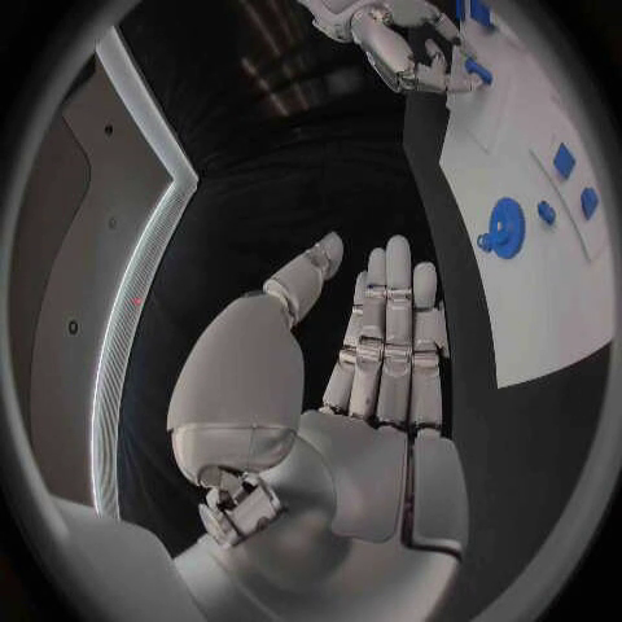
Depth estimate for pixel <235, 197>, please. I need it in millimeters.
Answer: Looks like 1023 mm.
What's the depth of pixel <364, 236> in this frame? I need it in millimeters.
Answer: It's roughly 701 mm from the lens.
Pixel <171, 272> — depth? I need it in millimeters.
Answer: About 988 mm from the camera.
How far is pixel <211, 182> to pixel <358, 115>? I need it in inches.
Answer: ~48.3 in
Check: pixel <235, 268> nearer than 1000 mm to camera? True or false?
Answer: True
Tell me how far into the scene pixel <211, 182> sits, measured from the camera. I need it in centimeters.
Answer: 121.2 cm.
